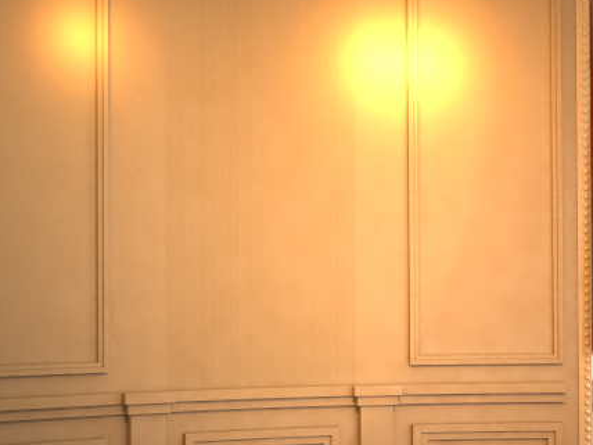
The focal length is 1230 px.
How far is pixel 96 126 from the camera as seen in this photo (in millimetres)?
5125

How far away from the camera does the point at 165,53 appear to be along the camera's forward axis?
5277mm

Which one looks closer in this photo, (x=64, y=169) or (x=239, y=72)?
(x=64, y=169)

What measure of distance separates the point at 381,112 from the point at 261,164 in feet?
1.96

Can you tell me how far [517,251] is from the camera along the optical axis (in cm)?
550

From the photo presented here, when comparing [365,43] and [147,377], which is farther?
[365,43]

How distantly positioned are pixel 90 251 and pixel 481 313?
1.74 meters

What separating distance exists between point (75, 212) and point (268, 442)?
50.0 inches

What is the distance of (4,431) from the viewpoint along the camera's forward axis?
191 inches

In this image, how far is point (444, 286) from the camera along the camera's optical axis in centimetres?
549

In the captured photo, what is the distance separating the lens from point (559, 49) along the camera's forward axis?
218 inches

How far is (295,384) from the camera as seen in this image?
5.36 meters

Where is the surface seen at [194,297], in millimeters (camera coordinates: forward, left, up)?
(5254, 428, -319)

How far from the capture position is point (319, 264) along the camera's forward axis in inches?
214

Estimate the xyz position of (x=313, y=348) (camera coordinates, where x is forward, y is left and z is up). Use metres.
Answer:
(5.39, -0.08, -0.55)

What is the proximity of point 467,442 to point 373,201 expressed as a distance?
1.16 metres

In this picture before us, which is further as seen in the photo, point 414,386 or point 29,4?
point 414,386

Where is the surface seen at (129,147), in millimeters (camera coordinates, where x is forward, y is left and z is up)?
(5184, 683, 305)

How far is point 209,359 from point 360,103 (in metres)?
1.32

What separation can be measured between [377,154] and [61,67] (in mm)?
1403

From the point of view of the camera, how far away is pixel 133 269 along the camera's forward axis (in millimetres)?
5156
